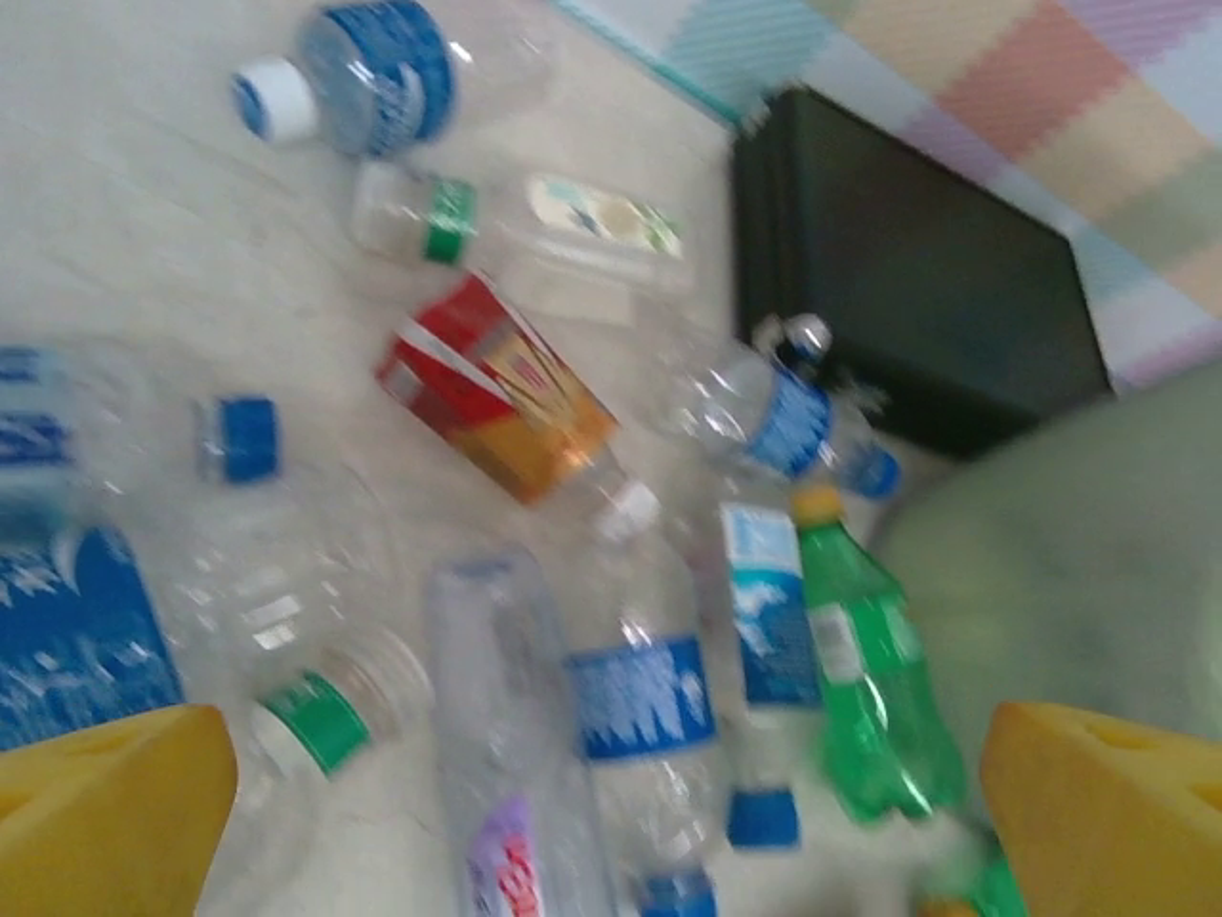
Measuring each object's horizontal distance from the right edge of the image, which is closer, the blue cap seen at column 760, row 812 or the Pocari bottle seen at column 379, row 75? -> The blue cap
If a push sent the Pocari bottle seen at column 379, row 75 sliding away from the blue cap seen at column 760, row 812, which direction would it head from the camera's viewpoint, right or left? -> Left
